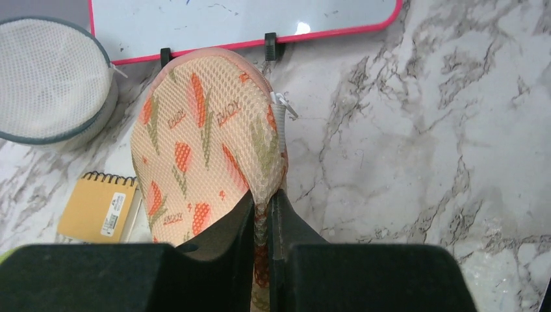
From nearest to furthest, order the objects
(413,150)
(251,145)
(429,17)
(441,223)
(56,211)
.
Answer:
(251,145)
(441,223)
(413,150)
(429,17)
(56,211)

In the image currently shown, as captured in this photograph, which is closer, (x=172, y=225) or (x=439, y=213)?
(x=172, y=225)

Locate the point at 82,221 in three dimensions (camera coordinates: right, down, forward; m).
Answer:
(-0.240, 0.076, 0.342)

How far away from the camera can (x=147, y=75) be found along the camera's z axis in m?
0.43

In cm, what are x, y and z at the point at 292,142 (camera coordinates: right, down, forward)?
(1.5, -1.9, 30.7)

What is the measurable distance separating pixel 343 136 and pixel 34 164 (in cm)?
46.6

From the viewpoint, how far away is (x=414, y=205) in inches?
9.66

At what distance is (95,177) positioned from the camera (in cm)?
36.1

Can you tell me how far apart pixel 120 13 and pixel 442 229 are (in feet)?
1.54

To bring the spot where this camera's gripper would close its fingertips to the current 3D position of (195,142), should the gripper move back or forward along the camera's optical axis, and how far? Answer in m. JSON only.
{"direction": "forward", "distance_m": 0.019}

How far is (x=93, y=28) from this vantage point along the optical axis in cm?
40.7

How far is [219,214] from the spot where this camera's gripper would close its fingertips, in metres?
0.03

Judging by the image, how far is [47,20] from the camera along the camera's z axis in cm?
34.8

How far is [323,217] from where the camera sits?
0.872 ft

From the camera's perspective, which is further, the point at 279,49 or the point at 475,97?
the point at 279,49

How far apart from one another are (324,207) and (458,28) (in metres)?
0.24

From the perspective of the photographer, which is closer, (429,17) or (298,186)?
(298,186)

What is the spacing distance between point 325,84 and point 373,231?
168mm

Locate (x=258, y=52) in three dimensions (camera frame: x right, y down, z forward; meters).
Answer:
(-0.025, -0.141, 0.371)

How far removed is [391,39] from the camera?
316 mm

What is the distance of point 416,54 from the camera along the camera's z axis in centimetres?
30.0

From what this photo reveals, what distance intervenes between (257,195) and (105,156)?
353 mm

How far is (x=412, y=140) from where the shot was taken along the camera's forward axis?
26.7cm

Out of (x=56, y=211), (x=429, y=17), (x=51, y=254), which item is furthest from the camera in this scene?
(x=56, y=211)

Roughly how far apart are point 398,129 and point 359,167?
54 millimetres

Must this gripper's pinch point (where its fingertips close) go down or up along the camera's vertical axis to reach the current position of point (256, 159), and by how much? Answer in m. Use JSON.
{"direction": "up", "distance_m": 0.018}

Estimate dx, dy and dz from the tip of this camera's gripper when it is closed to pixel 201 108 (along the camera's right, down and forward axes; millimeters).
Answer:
(-37, -47, 11)
